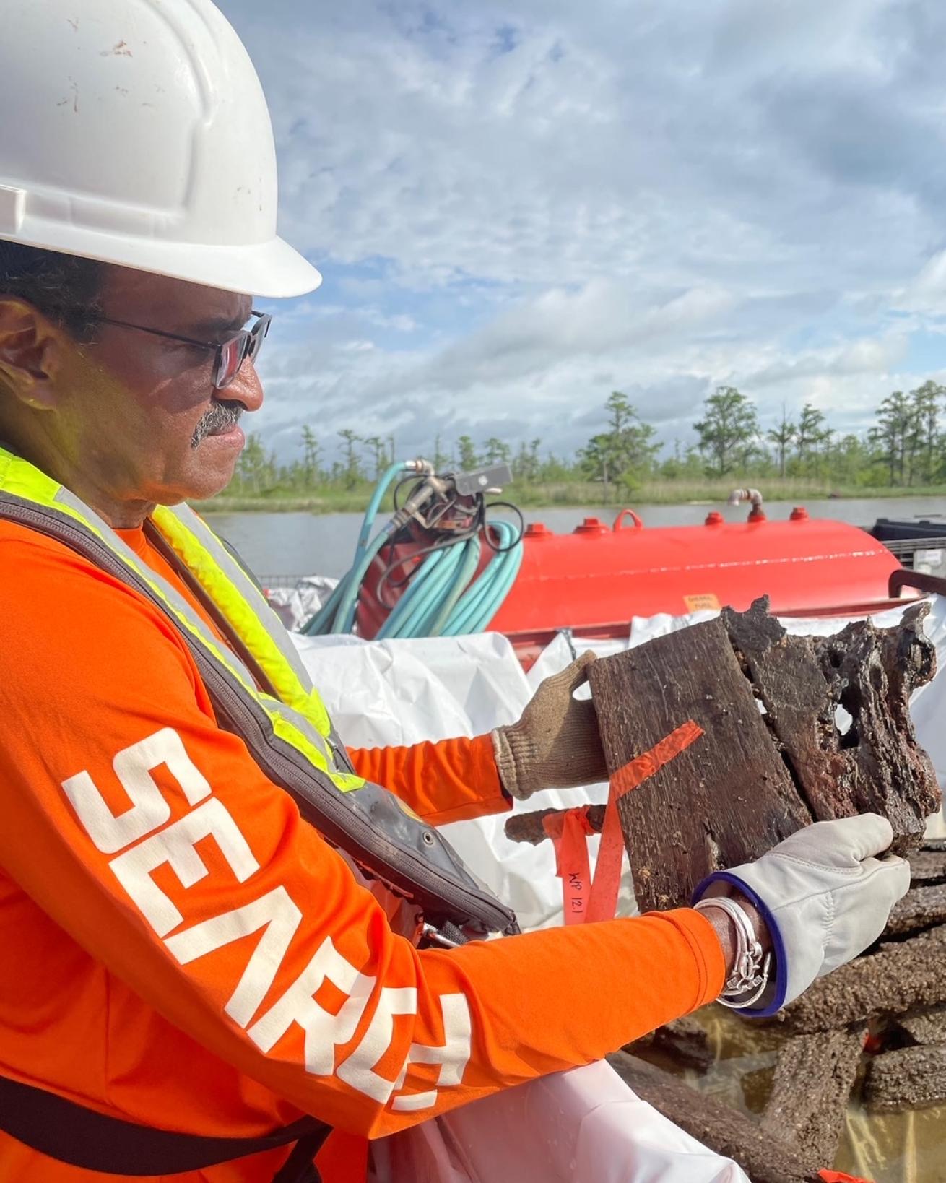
Compared with pixel (182, 974), is the weathered wooden plank at (704, 776) closer to the camera? Reply YES or NO. Answer: NO.
Tell me the distance between the weathered wooden plank at (704, 776) and the silver bracelet at (745, 957). Answer: 21.0 cm.
How much distance lies between the white leather glove at (819, 897) and the coiled teal hose at (428, 582), point to point? Answer: 165.4 cm.
Tell me: the orange flagging tape at (613, 821) or the coiled teal hose, which is nearer the camera? Answer: The orange flagging tape.
How far away does the eyeglasses sit from the point where this was shot? Answer: 95.5 cm.
